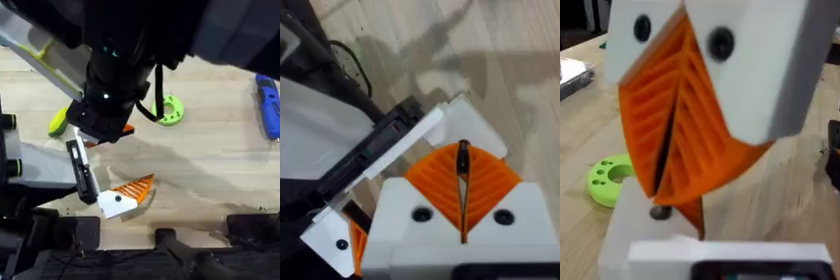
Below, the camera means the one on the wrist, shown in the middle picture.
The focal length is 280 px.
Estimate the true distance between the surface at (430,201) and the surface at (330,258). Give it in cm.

15.5 centimeters

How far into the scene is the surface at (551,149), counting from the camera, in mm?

351 millimeters

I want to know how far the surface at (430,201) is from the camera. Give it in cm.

13.2 centimeters

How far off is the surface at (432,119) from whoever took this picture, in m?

0.188 meters

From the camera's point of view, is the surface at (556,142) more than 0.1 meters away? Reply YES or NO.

YES

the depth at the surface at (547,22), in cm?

31.6 centimeters

